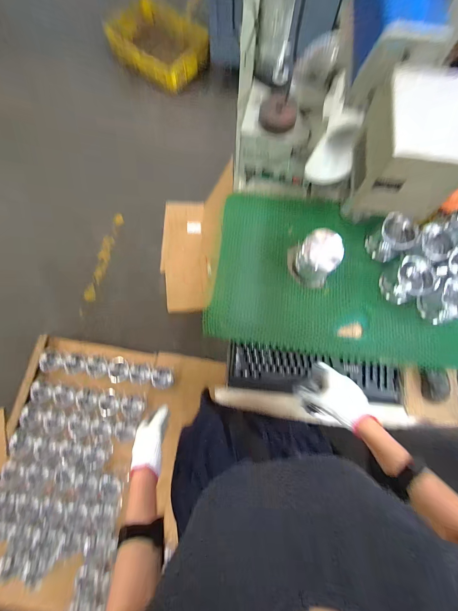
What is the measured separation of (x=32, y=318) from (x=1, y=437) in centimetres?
63.2

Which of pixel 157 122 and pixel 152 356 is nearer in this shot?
pixel 152 356

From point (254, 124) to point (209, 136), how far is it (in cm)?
160.8

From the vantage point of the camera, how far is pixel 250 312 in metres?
0.690

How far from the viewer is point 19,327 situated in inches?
56.35

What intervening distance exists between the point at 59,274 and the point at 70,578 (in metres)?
1.451

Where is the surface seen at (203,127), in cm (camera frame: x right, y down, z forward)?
(-19.2, -134.2, 194.8)

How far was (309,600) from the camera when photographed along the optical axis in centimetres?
18.2

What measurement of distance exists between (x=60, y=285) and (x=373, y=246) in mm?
1701

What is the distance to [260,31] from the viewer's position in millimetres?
638

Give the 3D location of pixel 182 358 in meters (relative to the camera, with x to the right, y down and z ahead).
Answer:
(-0.225, 0.254, 1.242)

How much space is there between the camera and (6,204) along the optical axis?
1.460 m

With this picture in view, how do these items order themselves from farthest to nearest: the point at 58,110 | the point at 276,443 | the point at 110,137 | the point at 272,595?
the point at 110,137, the point at 58,110, the point at 276,443, the point at 272,595

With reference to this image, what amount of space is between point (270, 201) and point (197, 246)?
35.15 inches

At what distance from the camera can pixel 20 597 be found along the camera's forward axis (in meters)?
0.988

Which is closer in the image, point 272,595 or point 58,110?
point 272,595

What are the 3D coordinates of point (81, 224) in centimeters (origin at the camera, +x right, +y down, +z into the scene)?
(-98.6, -54.0, 172.9)

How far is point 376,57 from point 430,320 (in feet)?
2.011

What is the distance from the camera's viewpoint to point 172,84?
181.0 centimetres

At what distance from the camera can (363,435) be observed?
0.446 metres

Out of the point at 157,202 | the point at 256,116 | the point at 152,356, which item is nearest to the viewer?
the point at 256,116

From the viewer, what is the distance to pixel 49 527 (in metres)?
1.026
